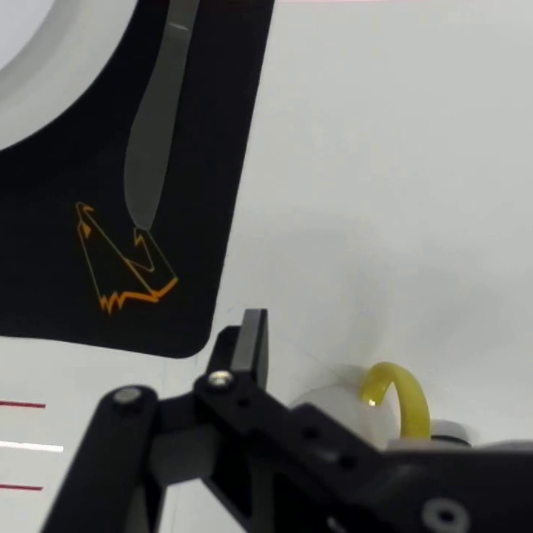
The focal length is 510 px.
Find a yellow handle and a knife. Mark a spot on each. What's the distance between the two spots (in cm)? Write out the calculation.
Yellow handle: at (386, 374), depth ≈ 29.8 cm
Knife: at (152, 128), depth ≈ 25.5 cm
Difference across the image ≈ 18.2 cm
Depth difference = 29.8 - 25.5 = 4.3 cm
Straight-line distance = √(difference across the image² + depth difference²) = √(18.2² + 4.3²) = 18.7 cm
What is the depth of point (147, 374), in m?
0.30
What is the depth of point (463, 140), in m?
0.27
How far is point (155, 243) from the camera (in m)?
0.27
